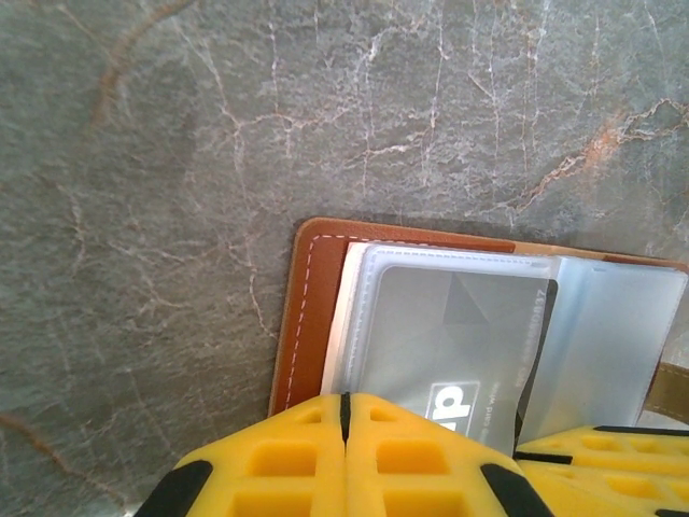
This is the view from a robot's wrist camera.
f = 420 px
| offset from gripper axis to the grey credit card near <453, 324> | right: 1in / up: 0in |
